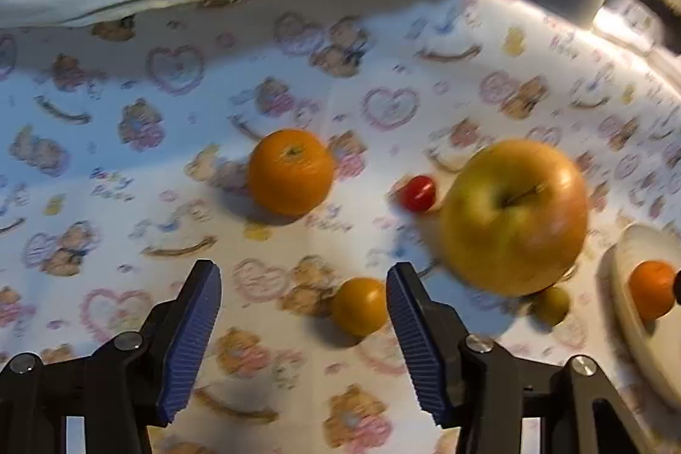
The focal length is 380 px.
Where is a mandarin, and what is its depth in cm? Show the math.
Pixel: (291, 171)
Edges: (270, 213), (310, 132)
Size in the image = √((310 - 270)² + (213 - 132)²) = 90 px
Actual size ≈ 5.2 cm
Distance = focal length × actual size / size in the image = 380 × 5.2 / 90 = 22.0 cm
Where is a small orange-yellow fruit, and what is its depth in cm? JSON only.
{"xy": [359, 306], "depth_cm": 16.0}
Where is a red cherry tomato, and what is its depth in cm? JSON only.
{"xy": [417, 191], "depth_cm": 23.6}
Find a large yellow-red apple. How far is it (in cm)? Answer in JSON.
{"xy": [515, 215], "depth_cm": 15.7}
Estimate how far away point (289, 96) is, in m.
0.223
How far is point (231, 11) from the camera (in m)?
0.191
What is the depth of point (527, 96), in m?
0.221
